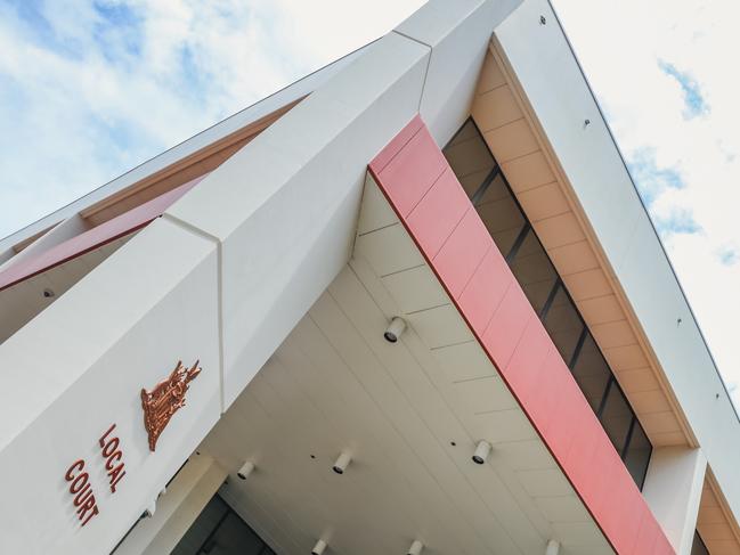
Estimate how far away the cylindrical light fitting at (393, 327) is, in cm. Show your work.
Edges: (402, 317), (389, 342)
Physical span ≈ 28.7 cm
Apparent span = √((402 - 389)² + (342 - 317)²) = 28 px
Focal length ≈ 550 px
Distance = focal length × physical span / apparent span = 550 × 28.7 / 28 = 563.8 cm
